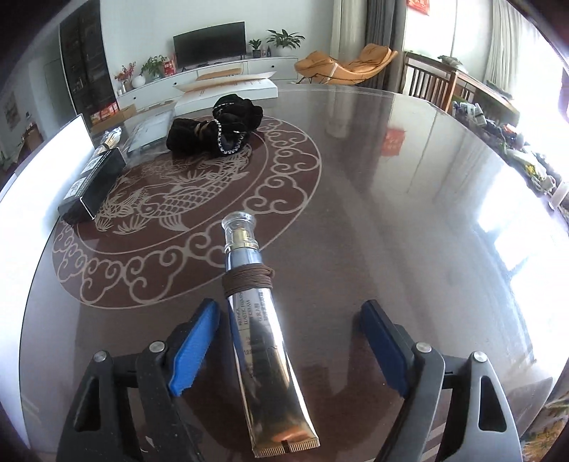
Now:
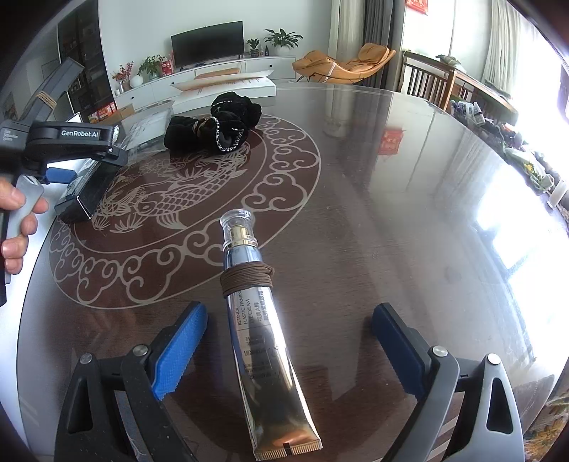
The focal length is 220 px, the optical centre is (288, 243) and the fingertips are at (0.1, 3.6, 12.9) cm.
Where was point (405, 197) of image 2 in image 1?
[406, 199]
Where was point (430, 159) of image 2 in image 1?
[432, 160]
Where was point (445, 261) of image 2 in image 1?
[446, 263]
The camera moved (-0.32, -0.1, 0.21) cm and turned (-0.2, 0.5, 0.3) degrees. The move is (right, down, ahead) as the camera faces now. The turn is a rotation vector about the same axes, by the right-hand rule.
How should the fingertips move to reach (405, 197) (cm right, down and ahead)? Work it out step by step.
In image 1: (406, 199)
Lens distortion: too large to triangulate
Depth by eye ~ 17.6 cm
Right of the camera ~ 10.6 cm
Down from the camera ~ -4.2 cm
From the fingertips = (right, down, depth) - fingertips = (10.6, -4.2, 17.6) - (0.1, 3.6, 12.9) = (10.5, -7.8, 4.7) cm
Would the fingertips close on that exact spot? no
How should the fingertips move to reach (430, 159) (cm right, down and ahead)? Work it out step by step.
In image 1: (432, 160)
Lens distortion: too large to triangulate
Depth by eye ~ 22.6 cm
Right of the camera ~ 18.5 cm
Down from the camera ~ -11.0 cm
From the fingertips = (right, down, depth) - fingertips = (18.5, -11.0, 22.6) - (0.1, 3.6, 12.9) = (18.4, -14.6, 9.7) cm
Would the fingertips close on that exact spot? no
